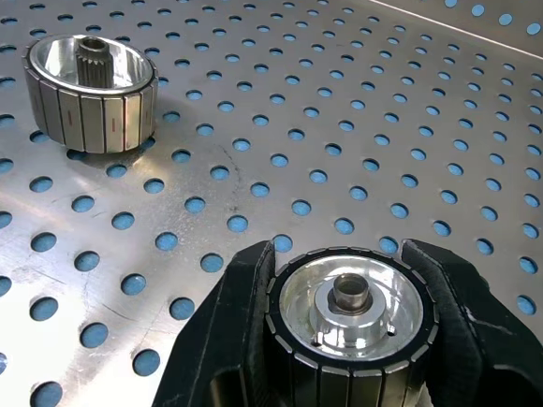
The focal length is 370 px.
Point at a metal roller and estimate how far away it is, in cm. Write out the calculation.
Pixel: (92, 85)
Edge pixels: (89, 36), (89, 152)
Span in pixels = 152 - 36 = 116 px
Physical span ≈ 3.7 cm
Distance from the camera = focal length × physical span / span in pixels = 370 × 3.7 / 116 = 11.8 cm
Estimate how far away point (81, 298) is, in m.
0.101
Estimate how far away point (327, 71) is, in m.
0.180
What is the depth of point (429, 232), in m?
0.131
